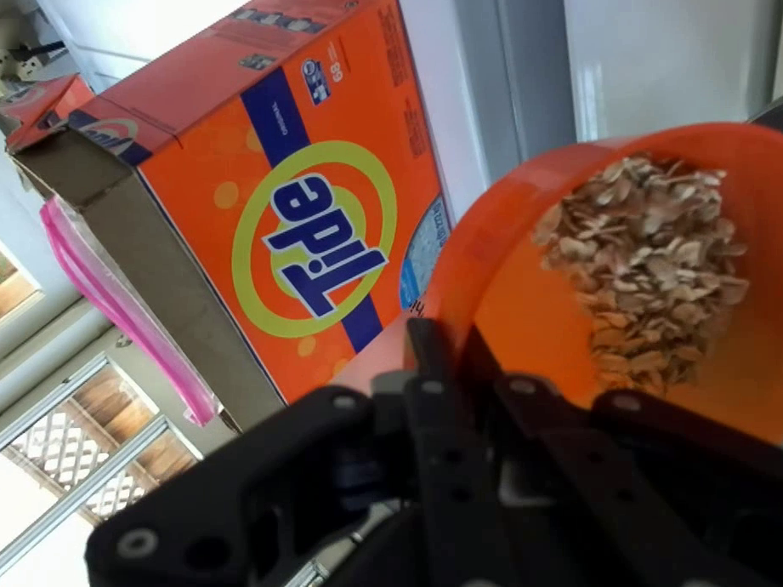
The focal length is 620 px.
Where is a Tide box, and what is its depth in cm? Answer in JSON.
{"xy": [260, 132], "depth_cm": 34.2}
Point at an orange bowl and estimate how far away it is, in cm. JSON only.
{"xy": [744, 398], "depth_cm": 19.8}
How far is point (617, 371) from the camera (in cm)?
21.4
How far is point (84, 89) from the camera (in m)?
0.433
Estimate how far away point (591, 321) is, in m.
0.214
